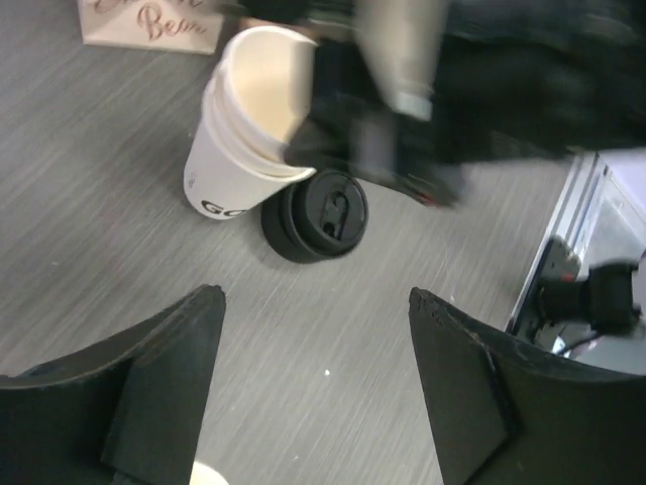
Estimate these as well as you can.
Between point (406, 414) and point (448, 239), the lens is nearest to point (406, 414).
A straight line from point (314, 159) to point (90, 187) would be 222 millimetres long.
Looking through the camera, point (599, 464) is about 54 millimetres away.
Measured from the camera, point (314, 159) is 196 millimetres away.
